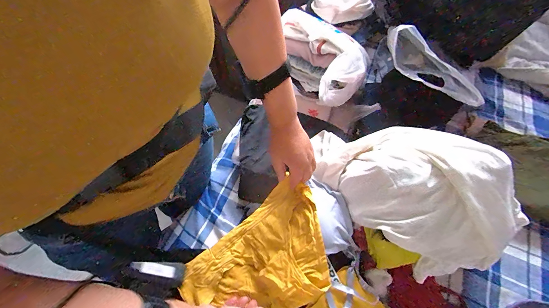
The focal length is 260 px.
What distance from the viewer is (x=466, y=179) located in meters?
0.40

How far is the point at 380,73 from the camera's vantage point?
2.741ft

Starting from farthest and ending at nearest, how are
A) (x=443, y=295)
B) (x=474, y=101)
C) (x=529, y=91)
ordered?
1. (x=529, y=91)
2. (x=474, y=101)
3. (x=443, y=295)

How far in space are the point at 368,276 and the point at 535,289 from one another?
37.9 cm

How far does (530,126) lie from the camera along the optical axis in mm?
755

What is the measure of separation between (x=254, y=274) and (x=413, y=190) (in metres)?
0.32

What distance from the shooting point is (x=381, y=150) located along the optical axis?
498mm

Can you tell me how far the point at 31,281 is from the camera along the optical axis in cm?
24.7

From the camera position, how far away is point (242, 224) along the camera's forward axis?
20.80 inches

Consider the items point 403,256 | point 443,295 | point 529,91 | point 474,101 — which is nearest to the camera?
point 403,256

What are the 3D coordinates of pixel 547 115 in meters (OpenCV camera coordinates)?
(0.816, -0.115, 0.789)

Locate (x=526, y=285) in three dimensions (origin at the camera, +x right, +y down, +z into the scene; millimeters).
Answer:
(532, 279, 557)

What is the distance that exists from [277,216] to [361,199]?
160mm

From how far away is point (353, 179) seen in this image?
1.652 ft

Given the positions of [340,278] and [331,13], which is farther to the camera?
[331,13]

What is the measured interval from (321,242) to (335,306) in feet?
0.36

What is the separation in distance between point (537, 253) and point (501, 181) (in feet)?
1.13

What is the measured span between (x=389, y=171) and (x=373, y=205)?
0.07 m

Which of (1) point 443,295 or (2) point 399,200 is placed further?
(1) point 443,295

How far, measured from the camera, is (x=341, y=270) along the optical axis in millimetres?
480

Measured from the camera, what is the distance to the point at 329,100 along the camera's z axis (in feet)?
2.09

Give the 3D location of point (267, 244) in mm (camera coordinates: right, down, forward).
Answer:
(-13, 172, 500)

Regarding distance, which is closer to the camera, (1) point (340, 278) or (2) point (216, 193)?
(1) point (340, 278)
